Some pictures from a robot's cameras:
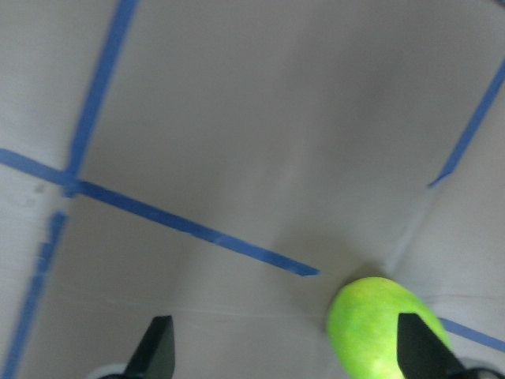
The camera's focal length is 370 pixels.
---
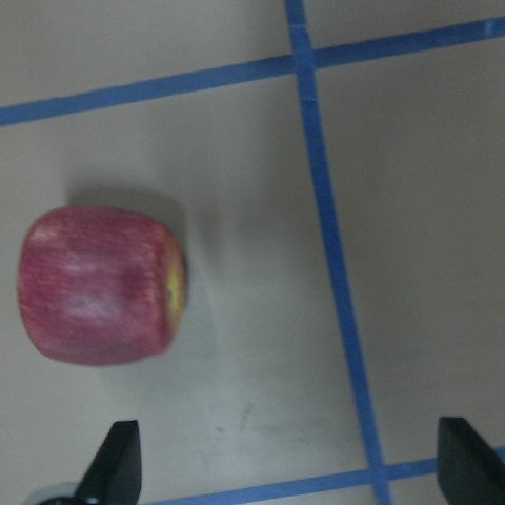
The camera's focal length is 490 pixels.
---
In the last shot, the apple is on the left.
